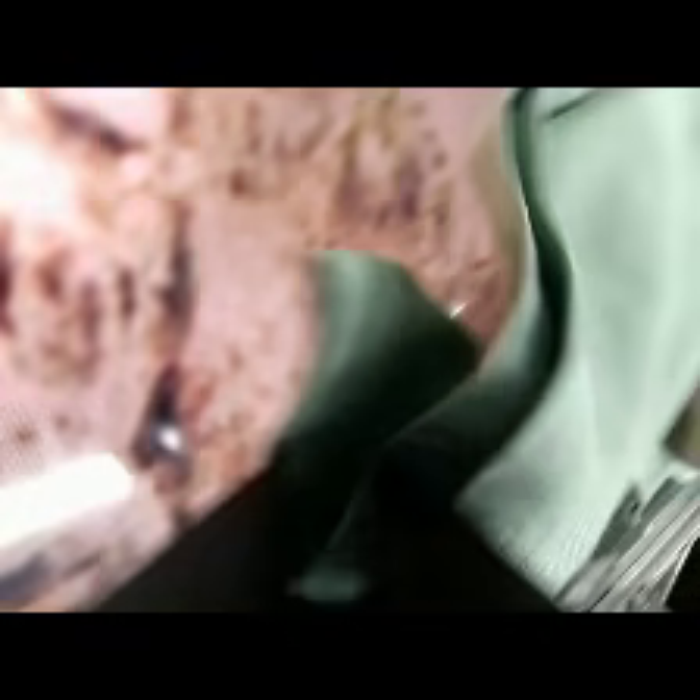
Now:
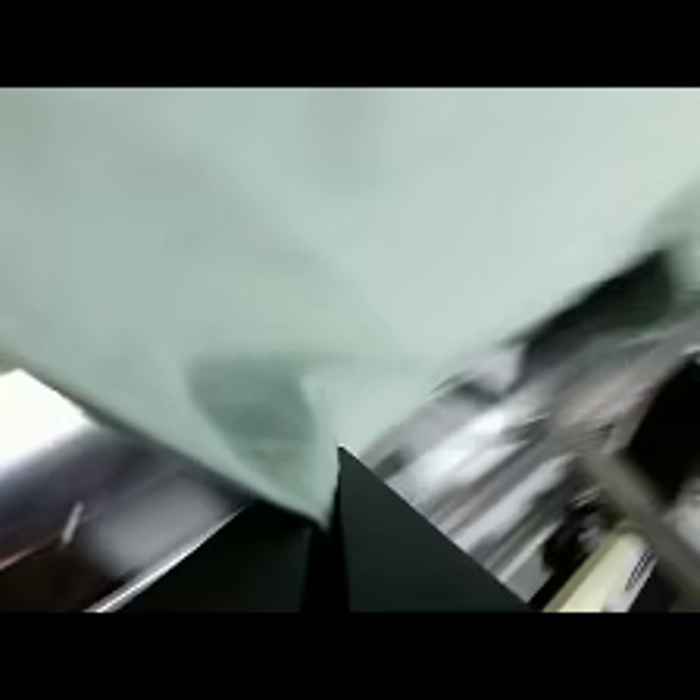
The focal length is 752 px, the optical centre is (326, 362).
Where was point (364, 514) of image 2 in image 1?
on the gripper
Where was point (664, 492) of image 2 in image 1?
out of view
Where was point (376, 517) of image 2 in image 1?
on the gripper
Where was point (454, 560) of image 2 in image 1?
on the gripper
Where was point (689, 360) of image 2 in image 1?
out of view
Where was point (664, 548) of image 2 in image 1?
out of view
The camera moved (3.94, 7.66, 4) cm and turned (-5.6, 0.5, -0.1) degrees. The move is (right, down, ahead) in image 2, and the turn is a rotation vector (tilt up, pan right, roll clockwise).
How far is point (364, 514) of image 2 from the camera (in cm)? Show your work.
In image 1: it moves with the camera, so can't triangulate
Depth: about 13.0 cm
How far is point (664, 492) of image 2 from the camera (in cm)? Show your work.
In image 1: out of view, so can't triangulate
Depth: about 70.5 cm
